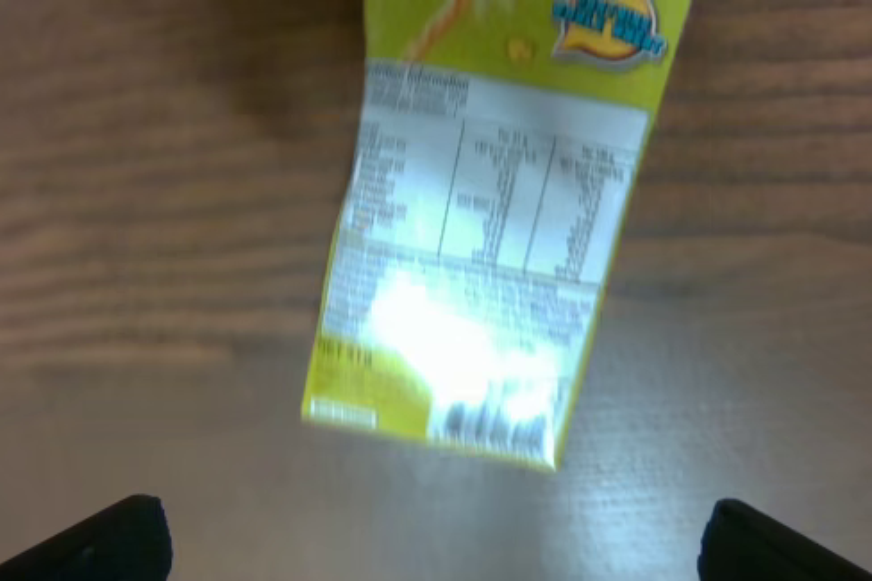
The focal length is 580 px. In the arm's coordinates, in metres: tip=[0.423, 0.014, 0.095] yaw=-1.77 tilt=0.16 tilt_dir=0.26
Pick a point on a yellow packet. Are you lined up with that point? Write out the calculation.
Yellow packet: at (515, 83)
Going straight down, the gripper lands at: (444, 369)
Gap right in the picture ≈ 0.016 m
Gap up in the picture ≈ 0.074 m
Picture right, in the arm's axes = (cos(yaw), sin(yaw)) = (cos(-1.77), sin(-1.77)) = (-0.198, -0.980)
Picture up, in the arm's axes = (-sin(yaw), cos(yaw)) = (0.980, -0.198)
Move = gap right × picture right + gap up × picture up = 0.016 × (-0.198, -0.980) + 0.074 × (0.980, -0.198) = (0.069, -0.030) m
Goal = tip + move = (0.423, 0.014) + (0.069, -0.030) = (0.492, -0.016) m
Length of the move = √(0.069² + (-0.030)²) = 0.075 m
Lined up (within 0.02 m)? 0.075 ≥ 0.02, so no
